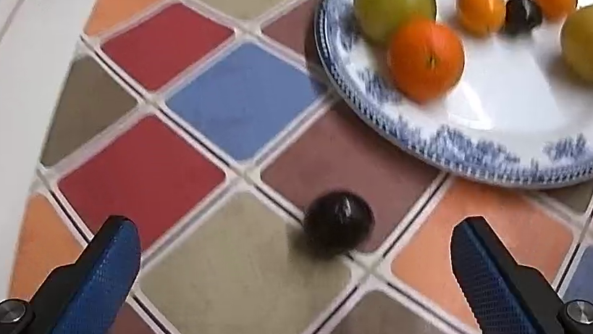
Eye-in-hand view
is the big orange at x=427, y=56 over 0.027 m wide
Yes.

